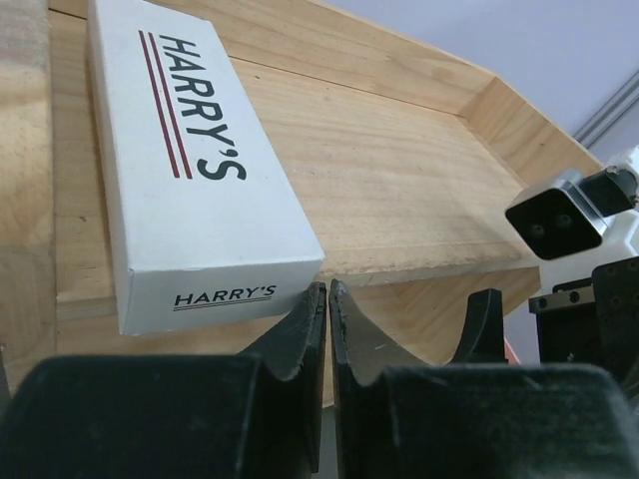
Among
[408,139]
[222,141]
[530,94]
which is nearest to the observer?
[222,141]

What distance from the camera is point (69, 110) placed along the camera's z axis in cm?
15.9

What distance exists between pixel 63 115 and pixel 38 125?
75 millimetres

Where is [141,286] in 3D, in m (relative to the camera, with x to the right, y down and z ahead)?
(-0.046, 0.012, 0.096)

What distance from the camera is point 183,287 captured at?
0.103m

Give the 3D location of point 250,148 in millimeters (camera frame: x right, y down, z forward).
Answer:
(-28, -34, 145)

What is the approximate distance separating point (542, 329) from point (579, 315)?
0.024 meters

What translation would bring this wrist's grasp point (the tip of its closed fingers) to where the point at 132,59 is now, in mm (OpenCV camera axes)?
(-76, -90, 1)

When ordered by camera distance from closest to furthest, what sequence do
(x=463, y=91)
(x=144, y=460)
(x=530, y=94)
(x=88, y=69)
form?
1. (x=144, y=460)
2. (x=88, y=69)
3. (x=463, y=91)
4. (x=530, y=94)

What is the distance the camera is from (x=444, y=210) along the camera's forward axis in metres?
0.256

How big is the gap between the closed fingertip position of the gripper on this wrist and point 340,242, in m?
0.042

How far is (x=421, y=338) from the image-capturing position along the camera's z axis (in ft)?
1.543

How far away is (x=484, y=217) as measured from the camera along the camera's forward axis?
0.905ft

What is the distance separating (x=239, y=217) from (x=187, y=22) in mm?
133

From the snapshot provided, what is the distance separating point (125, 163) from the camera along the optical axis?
0.114m

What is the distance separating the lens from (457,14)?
0.494 metres

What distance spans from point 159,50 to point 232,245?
107mm

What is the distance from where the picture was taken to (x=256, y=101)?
0.799ft

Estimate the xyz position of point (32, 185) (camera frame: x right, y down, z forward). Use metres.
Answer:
(-0.069, -0.013, 0.091)

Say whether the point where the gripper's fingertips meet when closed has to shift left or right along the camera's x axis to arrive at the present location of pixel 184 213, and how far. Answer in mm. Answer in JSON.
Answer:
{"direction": "left", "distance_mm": 41}

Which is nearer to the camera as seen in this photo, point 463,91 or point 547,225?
point 547,225

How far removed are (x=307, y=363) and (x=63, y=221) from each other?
10.2cm

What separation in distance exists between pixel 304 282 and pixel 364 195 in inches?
4.26

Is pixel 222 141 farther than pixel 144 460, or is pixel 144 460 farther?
pixel 222 141

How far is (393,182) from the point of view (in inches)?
9.91

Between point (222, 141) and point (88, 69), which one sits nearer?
point (222, 141)

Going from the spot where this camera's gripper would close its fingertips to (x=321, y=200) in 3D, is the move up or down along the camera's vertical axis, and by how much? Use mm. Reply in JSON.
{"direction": "up", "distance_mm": 40}
